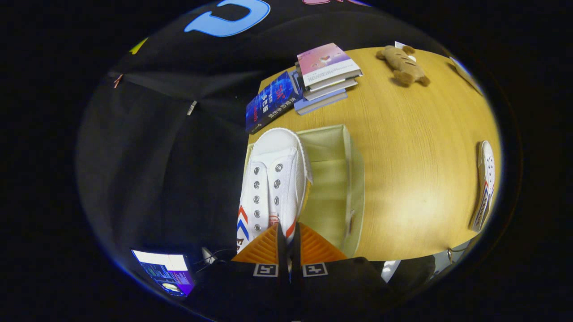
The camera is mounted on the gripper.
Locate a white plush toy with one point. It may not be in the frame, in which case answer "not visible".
not visible
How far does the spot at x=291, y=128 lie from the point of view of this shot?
approx. 46.8 cm
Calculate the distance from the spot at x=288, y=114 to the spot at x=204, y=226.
approx. 84.2 cm
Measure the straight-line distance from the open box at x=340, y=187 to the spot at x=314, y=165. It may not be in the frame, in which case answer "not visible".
approx. 9.5 cm
